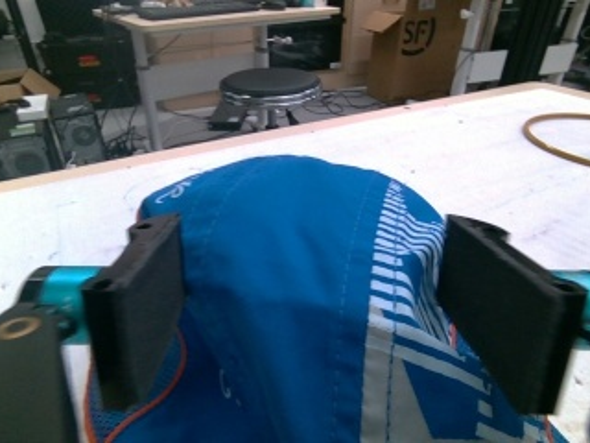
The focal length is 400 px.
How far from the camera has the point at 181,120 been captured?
90.42 inches

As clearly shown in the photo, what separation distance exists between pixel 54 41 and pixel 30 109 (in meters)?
1.314

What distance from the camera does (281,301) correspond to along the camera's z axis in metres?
0.084

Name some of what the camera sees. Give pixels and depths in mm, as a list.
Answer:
- carton (401,41): 2368 mm

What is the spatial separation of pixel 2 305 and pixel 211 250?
18.7 cm

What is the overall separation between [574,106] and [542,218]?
1.073 ft

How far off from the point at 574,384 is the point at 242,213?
0.566ft

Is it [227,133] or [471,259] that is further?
[227,133]

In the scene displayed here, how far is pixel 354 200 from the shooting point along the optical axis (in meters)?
0.108

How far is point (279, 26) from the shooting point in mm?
2552

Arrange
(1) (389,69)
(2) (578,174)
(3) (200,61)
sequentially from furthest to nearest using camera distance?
1. (1) (389,69)
2. (3) (200,61)
3. (2) (578,174)

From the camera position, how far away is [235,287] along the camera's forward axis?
0.091 meters

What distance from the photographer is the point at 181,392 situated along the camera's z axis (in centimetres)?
13.3

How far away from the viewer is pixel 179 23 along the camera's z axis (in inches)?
47.58

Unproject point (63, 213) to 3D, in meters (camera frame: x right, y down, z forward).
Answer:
(-0.172, -0.006, 0.286)

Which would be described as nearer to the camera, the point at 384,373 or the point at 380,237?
the point at 384,373

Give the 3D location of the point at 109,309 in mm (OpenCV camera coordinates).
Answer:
(-31, 14, 64)

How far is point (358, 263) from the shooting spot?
0.288 ft
